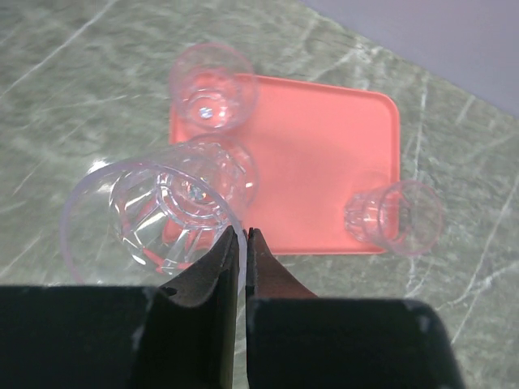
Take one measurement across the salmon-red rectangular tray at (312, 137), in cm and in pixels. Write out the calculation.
Physical size ≈ 22.2 cm
Edge pixels: (313, 83), (313, 254)
Apparent size = 254 - 83 = 171 px
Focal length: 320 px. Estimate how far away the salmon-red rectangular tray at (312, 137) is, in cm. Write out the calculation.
Distance = focal length * physical size / apparent size = 320 * 22.2 / 171 = 41.5 cm
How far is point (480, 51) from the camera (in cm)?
41.5
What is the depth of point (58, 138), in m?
0.34
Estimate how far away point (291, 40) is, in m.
0.42
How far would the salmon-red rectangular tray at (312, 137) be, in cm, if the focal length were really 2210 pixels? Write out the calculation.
Distance = focal length * physical size / apparent size = 2210 * 22.2 / 171 = 286.9 cm
